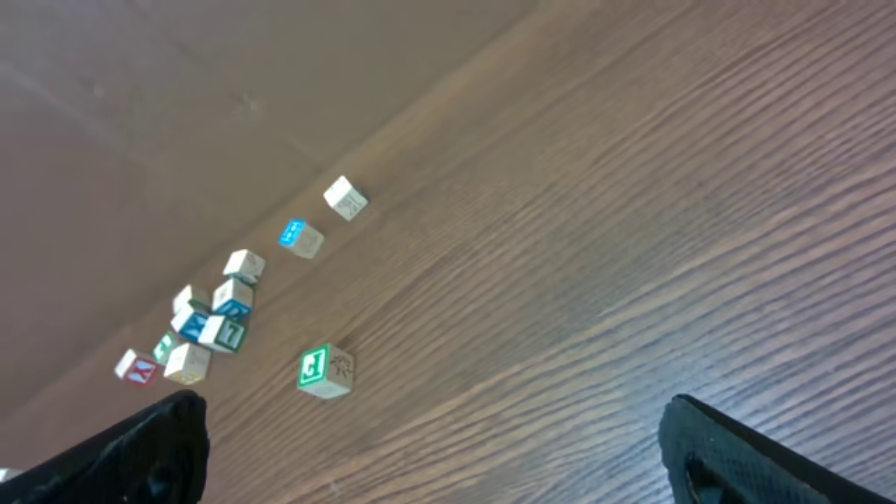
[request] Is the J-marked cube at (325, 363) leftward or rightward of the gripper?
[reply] To reach the J-marked cube at (325, 363), the hand has to go left.
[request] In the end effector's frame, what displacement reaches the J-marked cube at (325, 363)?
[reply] In the end effector's own frame, reaching the J-marked cube at (325, 363) takes a move of 91 mm left, 150 mm down and 206 mm forward.
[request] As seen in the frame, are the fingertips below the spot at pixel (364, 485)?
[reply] No.
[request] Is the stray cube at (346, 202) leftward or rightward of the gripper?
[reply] To reach the stray cube at (346, 202), the hand has to go left.
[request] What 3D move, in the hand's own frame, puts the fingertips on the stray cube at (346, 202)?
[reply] Measured from the fingertips in the end effector's frame, the stray cube at (346, 202) lies 103 mm left, 79 mm down and 375 mm forward.
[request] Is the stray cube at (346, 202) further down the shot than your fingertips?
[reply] No.
